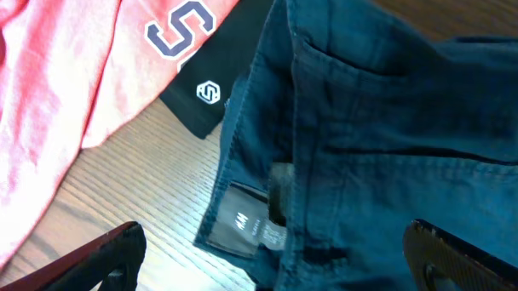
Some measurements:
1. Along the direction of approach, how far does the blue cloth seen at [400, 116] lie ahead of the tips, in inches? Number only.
4.2
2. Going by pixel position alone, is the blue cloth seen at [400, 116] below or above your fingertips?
above
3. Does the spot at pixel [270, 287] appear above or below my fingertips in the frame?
below
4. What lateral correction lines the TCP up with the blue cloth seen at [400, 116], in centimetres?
right by 8.7
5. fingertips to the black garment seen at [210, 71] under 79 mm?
no
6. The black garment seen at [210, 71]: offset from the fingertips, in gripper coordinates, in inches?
left by 1.9 / up by 1.0 / forward by 5.4
